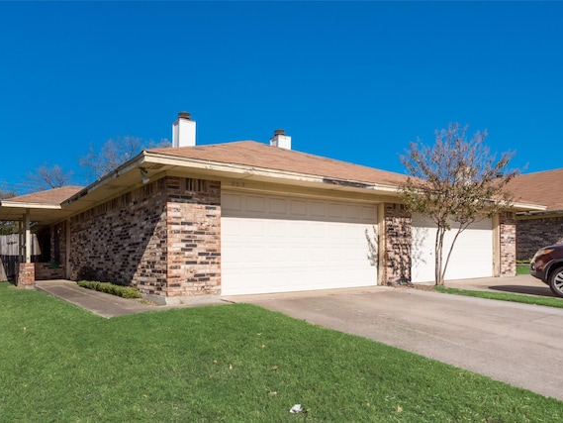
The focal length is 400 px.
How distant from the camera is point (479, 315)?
7.02 meters

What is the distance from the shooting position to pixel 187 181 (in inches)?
312

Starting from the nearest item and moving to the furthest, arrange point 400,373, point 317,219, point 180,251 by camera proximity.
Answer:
point 400,373
point 180,251
point 317,219

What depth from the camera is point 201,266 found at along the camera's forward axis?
26.1 ft

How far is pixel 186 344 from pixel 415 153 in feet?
25.8

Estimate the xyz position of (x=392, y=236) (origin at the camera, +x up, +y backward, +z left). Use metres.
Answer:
(-0.68, -11.22, -3.06)

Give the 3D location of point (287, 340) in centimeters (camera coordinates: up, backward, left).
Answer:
(-158, -495, -7)

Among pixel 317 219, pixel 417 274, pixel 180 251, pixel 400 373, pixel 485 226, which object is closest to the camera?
pixel 400 373

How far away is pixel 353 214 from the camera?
35.1 ft

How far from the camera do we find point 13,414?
3377 mm

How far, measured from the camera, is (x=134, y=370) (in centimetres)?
410

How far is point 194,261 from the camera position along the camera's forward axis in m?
7.88

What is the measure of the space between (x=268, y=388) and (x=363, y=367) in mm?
1018

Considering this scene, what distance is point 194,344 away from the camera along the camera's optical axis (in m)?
4.83

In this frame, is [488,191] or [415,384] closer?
[415,384]

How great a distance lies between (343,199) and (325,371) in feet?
22.4

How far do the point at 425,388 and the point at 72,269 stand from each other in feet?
51.4

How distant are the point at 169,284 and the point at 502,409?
581cm

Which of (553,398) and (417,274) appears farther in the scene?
(417,274)

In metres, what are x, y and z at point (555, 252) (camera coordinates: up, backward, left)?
(-0.93, -9.40, -6.31)

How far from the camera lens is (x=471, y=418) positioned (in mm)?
3089

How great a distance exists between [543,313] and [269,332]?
5234mm

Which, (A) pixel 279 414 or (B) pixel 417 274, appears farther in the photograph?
(B) pixel 417 274
